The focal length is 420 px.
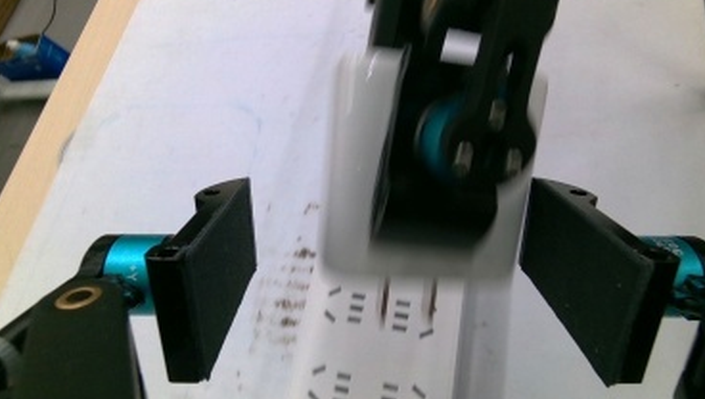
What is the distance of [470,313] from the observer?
239mm

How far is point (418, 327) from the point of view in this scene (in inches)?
8.53

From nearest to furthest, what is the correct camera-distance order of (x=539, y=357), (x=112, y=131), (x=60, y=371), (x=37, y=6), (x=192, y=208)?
(x=60, y=371), (x=539, y=357), (x=192, y=208), (x=112, y=131), (x=37, y=6)

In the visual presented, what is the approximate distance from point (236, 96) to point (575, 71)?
0.849 feet

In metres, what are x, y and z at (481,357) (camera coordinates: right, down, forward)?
(0.071, 0.087, 0.229)

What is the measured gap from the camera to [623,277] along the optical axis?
0.076 m

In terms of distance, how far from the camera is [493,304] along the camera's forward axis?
0.237m

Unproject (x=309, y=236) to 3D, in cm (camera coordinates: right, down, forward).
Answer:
(-2.9, 2.6, 28.5)

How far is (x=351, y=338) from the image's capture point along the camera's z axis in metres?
0.224

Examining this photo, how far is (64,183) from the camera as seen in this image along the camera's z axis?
0.372 meters

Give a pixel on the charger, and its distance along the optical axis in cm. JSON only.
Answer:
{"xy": [355, 190], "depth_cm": 12.8}

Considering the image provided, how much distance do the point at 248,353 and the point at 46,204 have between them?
24.9 centimetres

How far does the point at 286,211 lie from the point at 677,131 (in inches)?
9.89

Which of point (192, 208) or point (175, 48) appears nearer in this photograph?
point (192, 208)

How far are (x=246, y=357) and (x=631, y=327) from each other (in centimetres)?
23.7

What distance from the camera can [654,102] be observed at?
25.6 cm

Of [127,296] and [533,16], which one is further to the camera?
[533,16]

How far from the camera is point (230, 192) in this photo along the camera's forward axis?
0.342 feet
